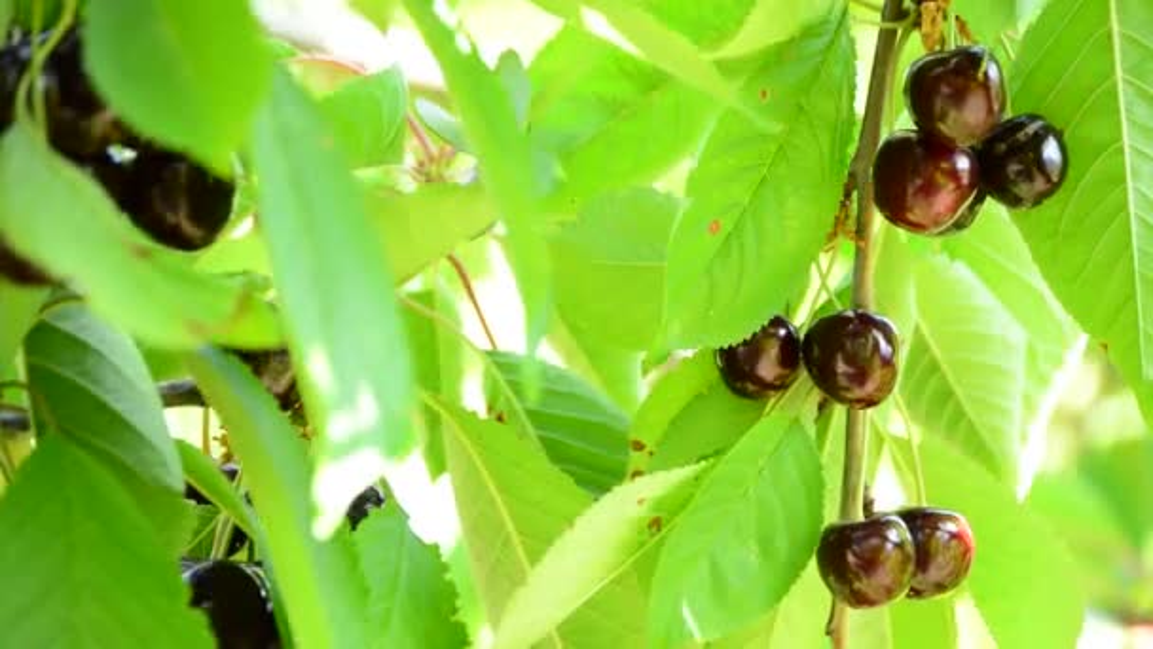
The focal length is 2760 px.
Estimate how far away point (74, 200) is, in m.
0.401
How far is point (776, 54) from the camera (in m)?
0.682
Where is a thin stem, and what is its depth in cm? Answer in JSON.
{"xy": [473, 300], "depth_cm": 79.7}
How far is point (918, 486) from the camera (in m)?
0.722
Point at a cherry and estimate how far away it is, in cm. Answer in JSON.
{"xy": [167, 196], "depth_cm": 48.0}
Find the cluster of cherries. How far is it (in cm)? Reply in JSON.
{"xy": [962, 147], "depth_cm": 68.7}
